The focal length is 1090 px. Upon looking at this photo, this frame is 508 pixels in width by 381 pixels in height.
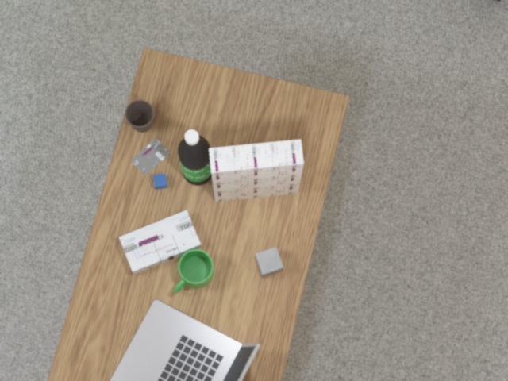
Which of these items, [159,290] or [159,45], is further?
[159,45]

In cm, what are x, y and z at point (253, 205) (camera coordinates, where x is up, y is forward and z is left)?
(-3.6, 266.5, 0.1)

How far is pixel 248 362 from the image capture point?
235.3 cm

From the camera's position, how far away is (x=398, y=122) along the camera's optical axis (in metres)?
3.46

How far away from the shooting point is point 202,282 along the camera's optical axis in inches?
100.11

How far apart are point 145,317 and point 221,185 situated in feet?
1.22

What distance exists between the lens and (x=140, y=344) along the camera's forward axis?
257.3 centimetres

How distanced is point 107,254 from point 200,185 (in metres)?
0.28

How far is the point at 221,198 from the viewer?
264.1 centimetres

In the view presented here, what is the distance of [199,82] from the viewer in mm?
2737

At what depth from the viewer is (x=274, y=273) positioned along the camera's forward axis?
2.61m

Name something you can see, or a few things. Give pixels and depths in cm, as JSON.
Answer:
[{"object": "box", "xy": [256, 170], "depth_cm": 240.7}]

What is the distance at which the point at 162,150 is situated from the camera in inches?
106.10

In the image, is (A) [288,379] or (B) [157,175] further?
(A) [288,379]

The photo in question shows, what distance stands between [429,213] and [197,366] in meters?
1.13

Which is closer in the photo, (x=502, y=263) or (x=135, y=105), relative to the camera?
(x=135, y=105)

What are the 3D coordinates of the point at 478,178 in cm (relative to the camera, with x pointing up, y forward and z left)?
(3.9, 342.0, -70.2)

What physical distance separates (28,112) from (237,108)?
1005mm
